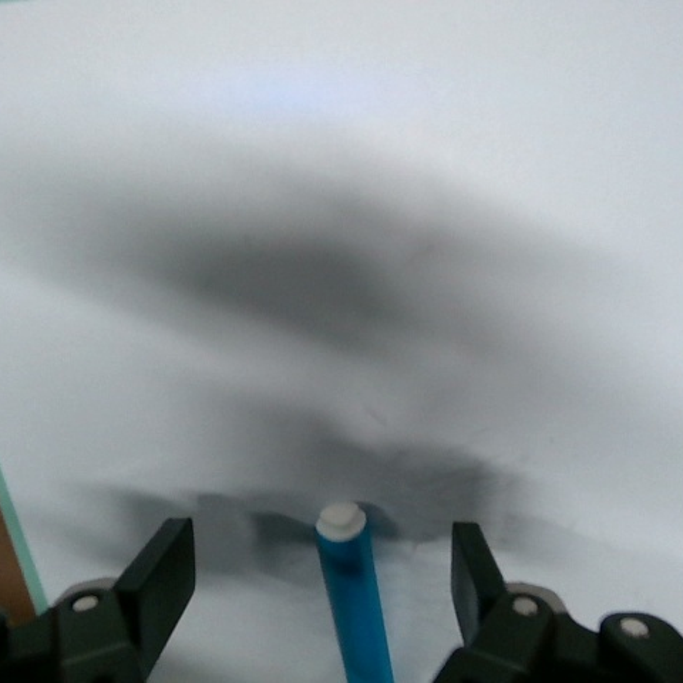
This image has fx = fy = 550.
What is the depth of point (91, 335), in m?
0.16
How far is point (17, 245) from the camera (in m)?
0.15
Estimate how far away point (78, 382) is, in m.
0.16
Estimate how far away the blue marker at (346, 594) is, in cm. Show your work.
True span ~ 1.5 cm
Edges: (329, 597), (378, 590)
Span in the image = sqrt((378 - 329)**2 + (597 - 590)**2) = 49 px
Depth = focal length * true span / span in the image = 550 * 1.5 / 49 = 16.8 cm
